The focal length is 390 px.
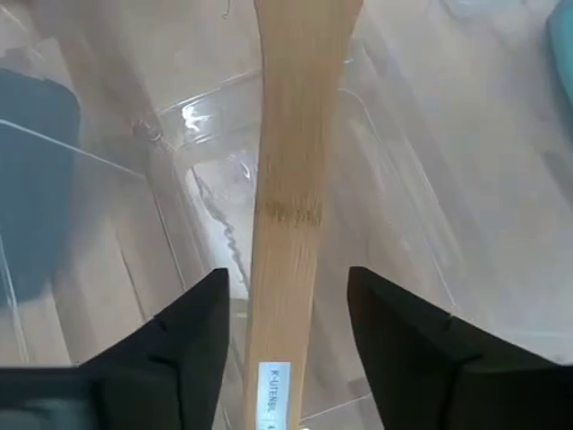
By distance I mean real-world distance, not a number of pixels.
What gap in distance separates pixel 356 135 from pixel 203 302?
15.6 cm

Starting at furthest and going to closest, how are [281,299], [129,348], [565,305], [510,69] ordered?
[510,69]
[565,305]
[281,299]
[129,348]

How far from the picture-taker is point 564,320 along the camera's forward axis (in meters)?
0.192

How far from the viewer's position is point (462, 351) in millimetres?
63

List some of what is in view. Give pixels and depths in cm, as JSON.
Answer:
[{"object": "light wooden utensil", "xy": [294, 179], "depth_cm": 12.0}]

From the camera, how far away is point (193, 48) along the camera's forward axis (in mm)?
225

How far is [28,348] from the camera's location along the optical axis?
19.9cm

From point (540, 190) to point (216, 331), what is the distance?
0.625 feet

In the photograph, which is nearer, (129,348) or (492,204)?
(129,348)

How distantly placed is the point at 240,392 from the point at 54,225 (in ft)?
0.456

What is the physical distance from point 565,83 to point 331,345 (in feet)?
0.572

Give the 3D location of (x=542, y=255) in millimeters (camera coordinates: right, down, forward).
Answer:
(125, 20, 198)

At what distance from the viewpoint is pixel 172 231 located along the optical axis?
0.679 feet

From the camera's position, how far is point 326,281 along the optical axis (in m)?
0.200

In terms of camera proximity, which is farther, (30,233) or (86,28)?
(86,28)

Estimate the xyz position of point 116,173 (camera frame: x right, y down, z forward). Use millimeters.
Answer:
(-98, -24, 214)

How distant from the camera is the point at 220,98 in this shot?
8.63 inches

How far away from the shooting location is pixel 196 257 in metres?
0.204
